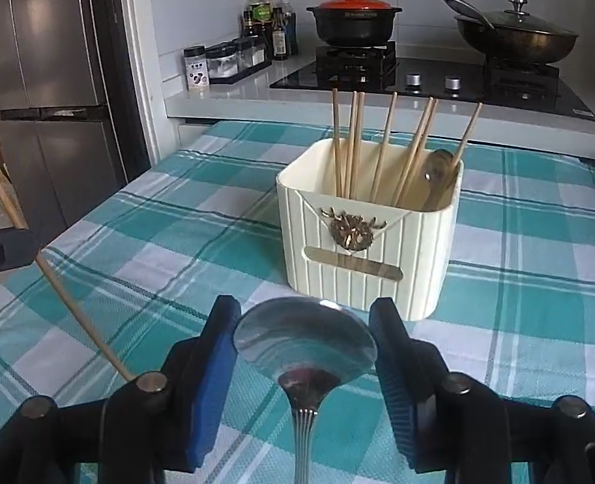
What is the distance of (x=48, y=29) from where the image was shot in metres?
0.87

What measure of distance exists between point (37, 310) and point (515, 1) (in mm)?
1131

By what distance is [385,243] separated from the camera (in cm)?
33.6

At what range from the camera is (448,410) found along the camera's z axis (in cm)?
7.6

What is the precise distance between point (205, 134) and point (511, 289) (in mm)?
684

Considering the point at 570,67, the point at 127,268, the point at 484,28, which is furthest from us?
the point at 570,67

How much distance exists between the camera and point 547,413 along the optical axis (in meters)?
0.07

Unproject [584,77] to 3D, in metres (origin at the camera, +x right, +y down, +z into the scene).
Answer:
(0.920, -0.495, 0.956)

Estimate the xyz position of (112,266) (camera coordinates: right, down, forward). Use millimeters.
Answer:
(-239, 36, 481)

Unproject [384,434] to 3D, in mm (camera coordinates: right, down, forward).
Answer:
(67, 152, 285)

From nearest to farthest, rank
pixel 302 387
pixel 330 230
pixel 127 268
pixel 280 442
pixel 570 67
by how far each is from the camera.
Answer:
pixel 302 387 → pixel 280 442 → pixel 330 230 → pixel 127 268 → pixel 570 67

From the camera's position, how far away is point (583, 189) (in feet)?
1.77

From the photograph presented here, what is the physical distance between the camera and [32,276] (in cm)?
46.4

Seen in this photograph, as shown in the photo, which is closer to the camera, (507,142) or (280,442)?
(280,442)

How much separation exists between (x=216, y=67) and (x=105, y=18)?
1.063ft

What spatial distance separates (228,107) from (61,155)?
67.6 centimetres

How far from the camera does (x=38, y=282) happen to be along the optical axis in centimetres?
45.4

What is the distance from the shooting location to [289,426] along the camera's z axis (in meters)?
0.30

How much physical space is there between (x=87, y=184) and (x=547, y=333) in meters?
1.25

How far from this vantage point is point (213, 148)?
77.7 cm

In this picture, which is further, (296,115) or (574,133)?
(296,115)

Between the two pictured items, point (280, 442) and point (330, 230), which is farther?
point (330, 230)

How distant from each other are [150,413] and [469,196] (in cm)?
57.0
